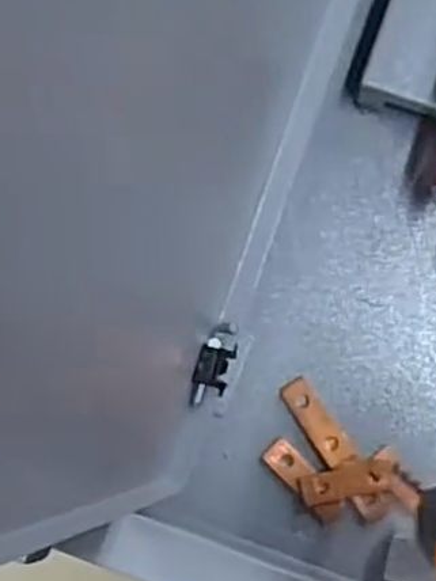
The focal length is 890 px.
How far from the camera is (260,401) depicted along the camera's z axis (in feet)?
1.893

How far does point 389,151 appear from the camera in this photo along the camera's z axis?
0.571 meters

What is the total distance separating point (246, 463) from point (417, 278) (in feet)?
0.533

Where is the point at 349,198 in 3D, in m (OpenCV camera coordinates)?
(0.085, -0.058, 0.575)

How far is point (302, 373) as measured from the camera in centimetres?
57.7

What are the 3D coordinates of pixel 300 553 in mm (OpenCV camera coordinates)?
(54, 170, 568)

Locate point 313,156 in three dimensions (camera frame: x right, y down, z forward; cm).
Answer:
(6.1, -8.4, 57.3)

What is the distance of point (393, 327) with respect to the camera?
57.5cm

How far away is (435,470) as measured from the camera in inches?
22.35

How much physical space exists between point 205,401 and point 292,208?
161mm

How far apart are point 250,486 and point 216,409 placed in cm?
11.8

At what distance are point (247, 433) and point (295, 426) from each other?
31 millimetres

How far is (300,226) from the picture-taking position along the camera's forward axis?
0.575 metres

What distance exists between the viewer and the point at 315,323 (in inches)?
22.75

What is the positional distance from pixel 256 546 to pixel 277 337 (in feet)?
0.447

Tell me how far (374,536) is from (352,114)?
27.1 cm

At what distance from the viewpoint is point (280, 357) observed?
1.890 feet

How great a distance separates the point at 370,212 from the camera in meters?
0.575
